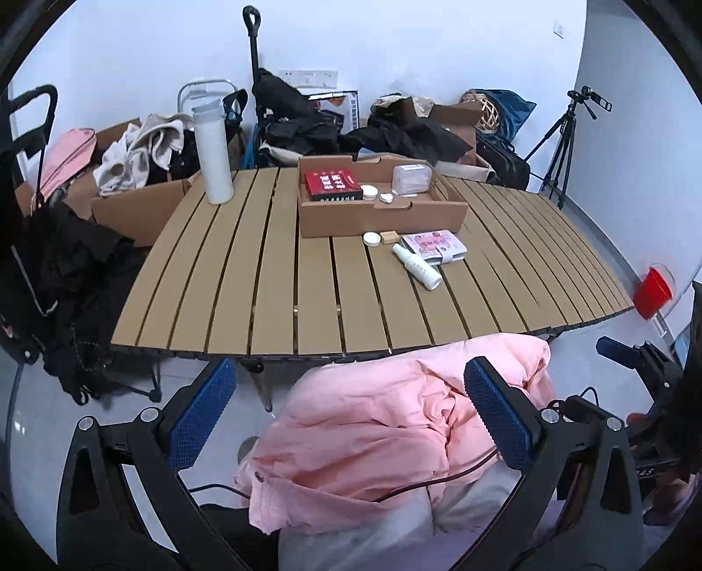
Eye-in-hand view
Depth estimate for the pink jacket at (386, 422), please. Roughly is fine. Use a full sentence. In this image, the depth of the pink jacket at (386, 422) is roughly 0.25 metres.
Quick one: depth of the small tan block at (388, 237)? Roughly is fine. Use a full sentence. Judging by eye, the small tan block at (388, 237) is 0.46 metres from the camera.
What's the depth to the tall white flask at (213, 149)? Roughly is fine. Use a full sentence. The tall white flask at (213, 149) lies at roughly 0.43 metres from the camera.
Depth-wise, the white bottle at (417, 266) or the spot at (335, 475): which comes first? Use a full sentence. When the white bottle at (417, 266) and the spot at (335, 475) are compared by distance to the camera, the closer is the spot at (335, 475).
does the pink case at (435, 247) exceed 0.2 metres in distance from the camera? yes
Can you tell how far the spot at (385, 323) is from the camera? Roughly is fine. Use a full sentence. The spot at (385, 323) lies at roughly 0.35 metres from the camera.
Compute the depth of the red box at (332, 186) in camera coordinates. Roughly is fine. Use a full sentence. The red box at (332, 186) appears at a camera distance of 0.52 metres.
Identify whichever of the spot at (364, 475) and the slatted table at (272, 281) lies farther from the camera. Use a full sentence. Of the spot at (364, 475) and the slatted table at (272, 281), the more remote from the camera is the slatted table at (272, 281).
